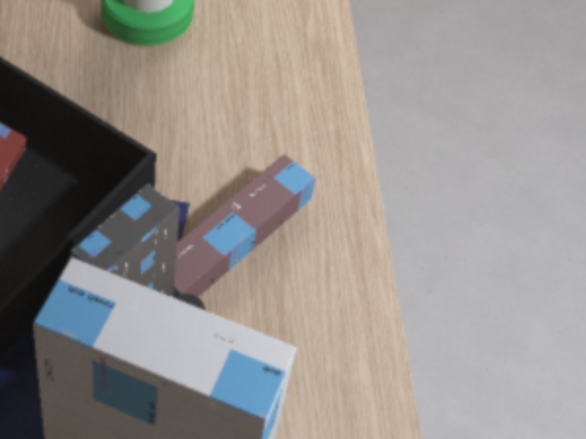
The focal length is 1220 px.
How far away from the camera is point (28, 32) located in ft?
4.503

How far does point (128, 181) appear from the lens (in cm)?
117.6

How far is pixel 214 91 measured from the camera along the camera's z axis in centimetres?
135.3

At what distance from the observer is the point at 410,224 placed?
2.051 m

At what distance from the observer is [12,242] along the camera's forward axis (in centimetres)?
120.6

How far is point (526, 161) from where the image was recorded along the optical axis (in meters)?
2.155

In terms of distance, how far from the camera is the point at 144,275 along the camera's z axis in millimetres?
1069

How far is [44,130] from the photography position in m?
1.290
